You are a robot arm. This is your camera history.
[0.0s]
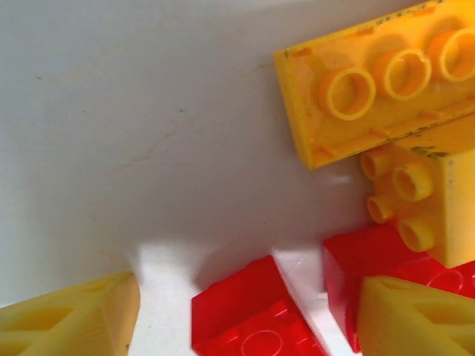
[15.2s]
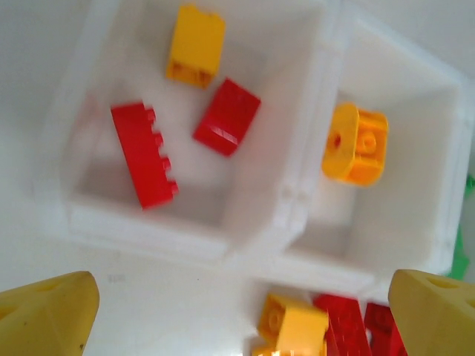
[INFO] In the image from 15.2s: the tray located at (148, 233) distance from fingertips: 0.090 metres.
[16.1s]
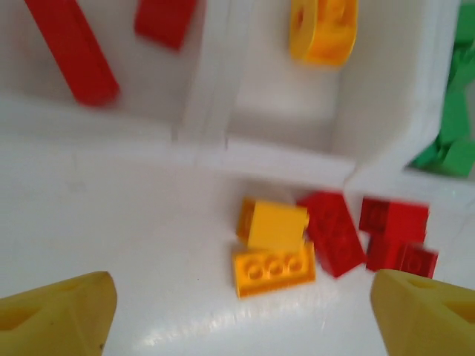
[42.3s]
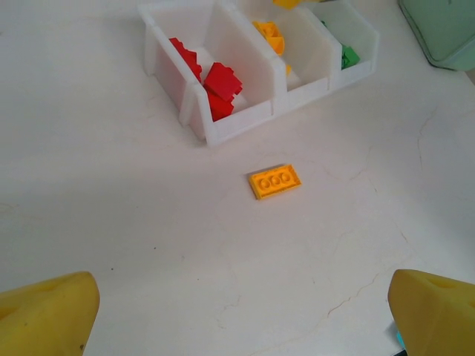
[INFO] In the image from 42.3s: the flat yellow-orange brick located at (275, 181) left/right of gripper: Right.
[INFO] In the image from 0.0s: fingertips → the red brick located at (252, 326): 0.014 metres.
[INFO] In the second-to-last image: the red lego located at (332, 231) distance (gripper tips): 0.146 metres.
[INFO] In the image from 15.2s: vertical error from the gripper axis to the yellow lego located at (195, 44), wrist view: 0.068 metres up.
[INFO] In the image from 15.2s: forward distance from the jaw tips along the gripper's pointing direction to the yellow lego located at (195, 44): 0.137 metres.
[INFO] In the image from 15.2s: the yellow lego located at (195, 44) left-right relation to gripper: Left.
